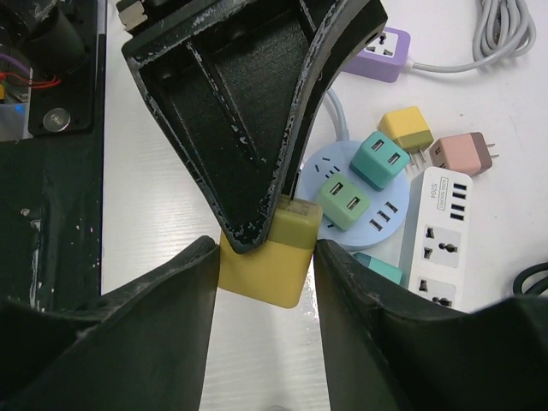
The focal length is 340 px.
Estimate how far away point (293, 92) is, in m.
0.115
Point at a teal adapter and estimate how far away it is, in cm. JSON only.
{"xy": [379, 158], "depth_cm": 28.2}
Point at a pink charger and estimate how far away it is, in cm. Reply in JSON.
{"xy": [463, 153], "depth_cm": 33.5}
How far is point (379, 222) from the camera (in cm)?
31.3
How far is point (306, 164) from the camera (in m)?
0.329
